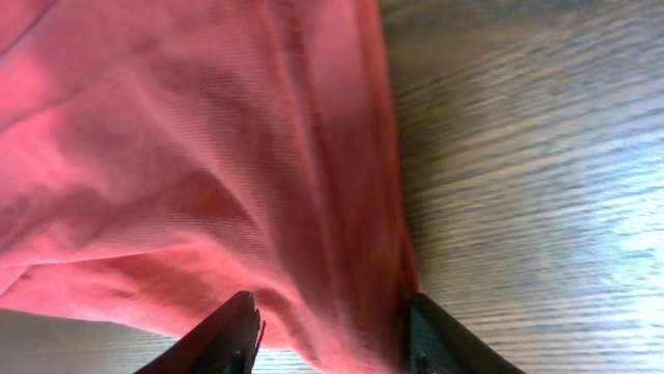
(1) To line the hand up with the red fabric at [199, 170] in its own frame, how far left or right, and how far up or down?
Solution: 4.2 centimeters left; 3.0 centimeters up
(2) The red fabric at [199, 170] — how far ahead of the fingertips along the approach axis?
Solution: 3.0 centimeters
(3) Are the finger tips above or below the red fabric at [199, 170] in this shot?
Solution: below
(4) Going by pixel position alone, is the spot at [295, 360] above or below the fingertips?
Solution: below
